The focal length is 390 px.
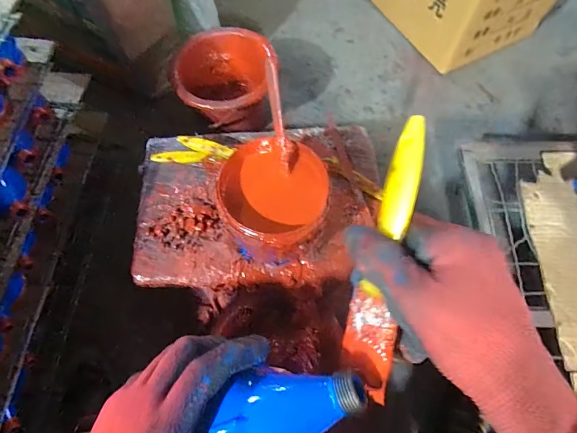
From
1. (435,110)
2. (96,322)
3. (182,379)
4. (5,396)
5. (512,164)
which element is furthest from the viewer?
(435,110)

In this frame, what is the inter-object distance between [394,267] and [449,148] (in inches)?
30.05

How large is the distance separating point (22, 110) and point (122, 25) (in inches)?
11.67

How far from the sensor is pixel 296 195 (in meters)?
0.531

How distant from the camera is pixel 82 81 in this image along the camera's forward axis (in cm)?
77.6

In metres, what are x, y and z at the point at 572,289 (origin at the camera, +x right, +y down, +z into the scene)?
(0.464, 0.120, 0.636)

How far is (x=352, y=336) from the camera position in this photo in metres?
0.258

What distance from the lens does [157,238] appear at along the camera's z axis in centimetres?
61.1

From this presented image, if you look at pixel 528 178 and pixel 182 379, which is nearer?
pixel 182 379

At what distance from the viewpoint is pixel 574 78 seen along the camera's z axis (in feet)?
3.190

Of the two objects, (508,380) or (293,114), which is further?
(293,114)

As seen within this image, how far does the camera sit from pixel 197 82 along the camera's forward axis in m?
0.912

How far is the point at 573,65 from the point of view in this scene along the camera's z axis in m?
0.991

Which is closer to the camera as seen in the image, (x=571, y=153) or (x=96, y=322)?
(x=571, y=153)

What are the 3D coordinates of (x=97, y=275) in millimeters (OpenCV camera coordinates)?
(-417, 129, 851)

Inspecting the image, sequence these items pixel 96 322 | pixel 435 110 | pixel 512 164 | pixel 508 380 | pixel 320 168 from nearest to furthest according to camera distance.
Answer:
pixel 508 380, pixel 320 168, pixel 512 164, pixel 96 322, pixel 435 110

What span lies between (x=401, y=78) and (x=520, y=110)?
0.965 feet

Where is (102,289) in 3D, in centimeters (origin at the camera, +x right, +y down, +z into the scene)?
(-40.9, 16.0, 85.6)

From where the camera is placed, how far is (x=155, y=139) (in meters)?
0.711

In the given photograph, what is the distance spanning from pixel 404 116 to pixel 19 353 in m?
0.916

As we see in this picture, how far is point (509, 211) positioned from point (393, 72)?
47.8 centimetres

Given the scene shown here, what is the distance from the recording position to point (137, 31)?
0.826m

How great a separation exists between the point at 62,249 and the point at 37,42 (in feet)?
1.260
